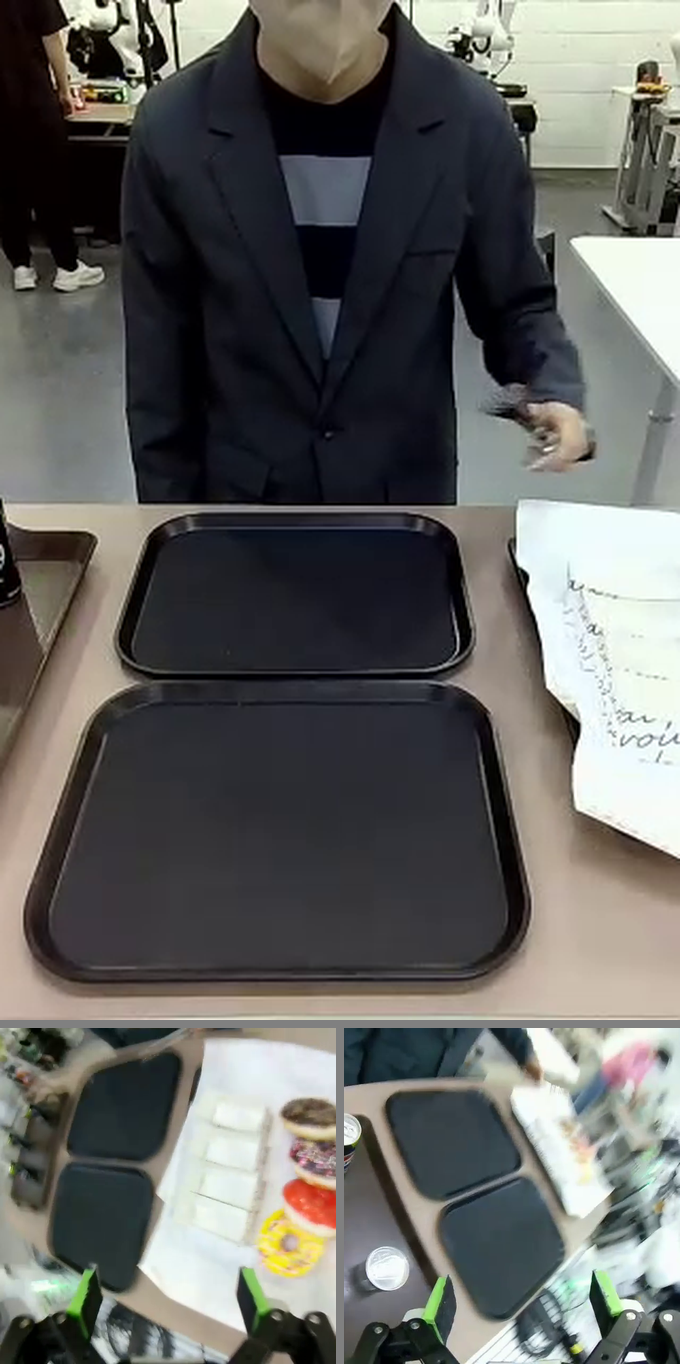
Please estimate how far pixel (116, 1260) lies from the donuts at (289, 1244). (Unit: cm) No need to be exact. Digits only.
35

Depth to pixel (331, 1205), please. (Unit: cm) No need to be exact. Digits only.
26

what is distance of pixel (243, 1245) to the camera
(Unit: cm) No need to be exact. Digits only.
36

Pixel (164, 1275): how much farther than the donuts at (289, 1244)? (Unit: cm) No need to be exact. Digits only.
9

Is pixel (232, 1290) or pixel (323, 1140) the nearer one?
pixel (323, 1140)

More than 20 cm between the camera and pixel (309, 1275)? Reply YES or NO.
YES

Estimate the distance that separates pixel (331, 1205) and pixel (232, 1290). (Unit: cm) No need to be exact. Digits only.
19

